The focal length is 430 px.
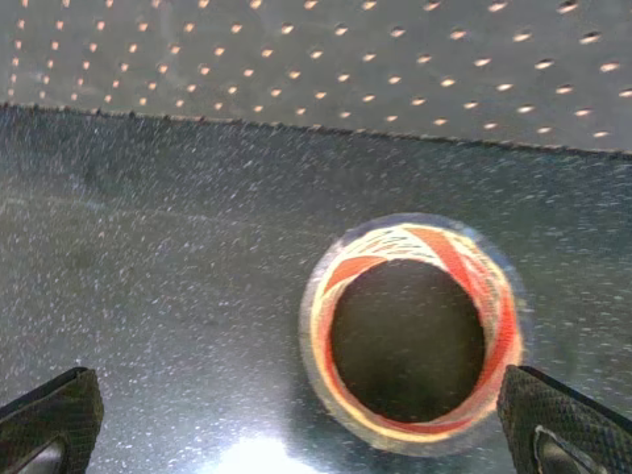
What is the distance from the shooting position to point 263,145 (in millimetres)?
264

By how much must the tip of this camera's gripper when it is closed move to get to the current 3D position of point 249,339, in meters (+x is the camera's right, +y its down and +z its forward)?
(-0.032, 0.022, 0.126)

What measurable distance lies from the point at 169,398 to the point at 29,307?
108mm

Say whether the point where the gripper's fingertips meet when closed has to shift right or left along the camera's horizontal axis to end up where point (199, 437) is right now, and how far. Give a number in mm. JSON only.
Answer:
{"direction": "left", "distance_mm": 55}

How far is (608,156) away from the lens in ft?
0.756

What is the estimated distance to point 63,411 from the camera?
0.080 meters

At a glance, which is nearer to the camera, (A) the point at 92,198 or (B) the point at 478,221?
(B) the point at 478,221

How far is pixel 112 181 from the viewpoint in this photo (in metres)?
0.272

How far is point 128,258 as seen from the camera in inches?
9.90

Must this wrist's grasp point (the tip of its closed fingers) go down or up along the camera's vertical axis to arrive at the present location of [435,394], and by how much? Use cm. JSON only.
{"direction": "down", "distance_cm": 4.2}

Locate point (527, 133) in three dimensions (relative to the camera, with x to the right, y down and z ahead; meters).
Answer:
(0.111, -0.054, 0.230)

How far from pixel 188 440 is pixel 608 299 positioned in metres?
0.214

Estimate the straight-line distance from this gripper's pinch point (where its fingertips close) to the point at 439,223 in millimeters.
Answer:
104

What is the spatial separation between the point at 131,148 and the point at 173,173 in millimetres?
39

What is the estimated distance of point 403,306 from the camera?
219 millimetres

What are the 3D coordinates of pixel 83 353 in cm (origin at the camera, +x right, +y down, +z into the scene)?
(-13.0, 6.5, 23.6)

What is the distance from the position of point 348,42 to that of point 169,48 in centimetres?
9.9

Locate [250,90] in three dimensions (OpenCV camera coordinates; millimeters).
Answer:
(-37, -84, 245)

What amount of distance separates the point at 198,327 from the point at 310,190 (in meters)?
0.098

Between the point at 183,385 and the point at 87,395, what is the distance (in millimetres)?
141

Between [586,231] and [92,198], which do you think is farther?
[92,198]

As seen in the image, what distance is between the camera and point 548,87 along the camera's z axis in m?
0.204

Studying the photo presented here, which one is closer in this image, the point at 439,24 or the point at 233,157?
the point at 439,24

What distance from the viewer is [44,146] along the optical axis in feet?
0.954

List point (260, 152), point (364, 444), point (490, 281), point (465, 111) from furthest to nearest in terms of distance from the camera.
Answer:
point (260, 152) → point (465, 111) → point (364, 444) → point (490, 281)

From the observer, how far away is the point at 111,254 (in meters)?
0.254

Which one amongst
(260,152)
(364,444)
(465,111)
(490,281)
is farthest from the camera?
(260,152)
